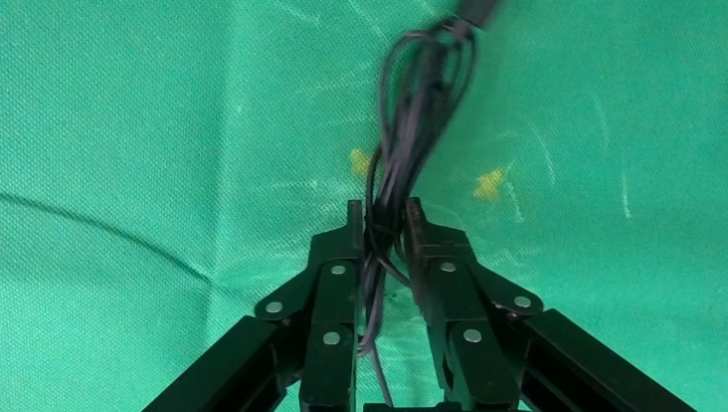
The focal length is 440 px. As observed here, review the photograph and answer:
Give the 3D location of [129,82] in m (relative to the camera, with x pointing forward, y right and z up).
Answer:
(0.137, -0.075, 0.039)

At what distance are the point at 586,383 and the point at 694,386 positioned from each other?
0.641 feet

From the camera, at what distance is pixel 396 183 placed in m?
0.153

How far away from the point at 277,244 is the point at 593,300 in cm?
14.1

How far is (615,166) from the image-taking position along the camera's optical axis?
180 mm

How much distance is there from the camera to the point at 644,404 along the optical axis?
73 mm

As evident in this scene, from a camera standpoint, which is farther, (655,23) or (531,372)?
(655,23)

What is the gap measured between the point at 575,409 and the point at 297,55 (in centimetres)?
12.6

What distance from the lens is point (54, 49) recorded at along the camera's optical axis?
130 mm

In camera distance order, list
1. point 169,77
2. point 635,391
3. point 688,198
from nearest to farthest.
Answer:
1. point 635,391
2. point 169,77
3. point 688,198

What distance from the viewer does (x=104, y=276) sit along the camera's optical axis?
148 millimetres

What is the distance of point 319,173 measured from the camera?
156 mm

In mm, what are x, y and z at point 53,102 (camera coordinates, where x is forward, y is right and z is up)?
(133, -97, 33)

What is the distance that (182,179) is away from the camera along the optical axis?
14.7 centimetres

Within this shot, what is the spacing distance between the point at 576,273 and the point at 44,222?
0.205 meters

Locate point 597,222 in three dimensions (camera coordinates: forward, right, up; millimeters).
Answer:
(185, 99, -7)

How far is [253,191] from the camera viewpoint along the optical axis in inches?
6.01

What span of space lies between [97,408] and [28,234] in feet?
0.229

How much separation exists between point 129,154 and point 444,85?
0.357 ft

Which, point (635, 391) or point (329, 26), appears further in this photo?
point (329, 26)

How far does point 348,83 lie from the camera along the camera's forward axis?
0.151 m

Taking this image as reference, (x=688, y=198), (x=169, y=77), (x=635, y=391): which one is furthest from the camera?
(x=688, y=198)

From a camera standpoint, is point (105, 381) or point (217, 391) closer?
point (217, 391)
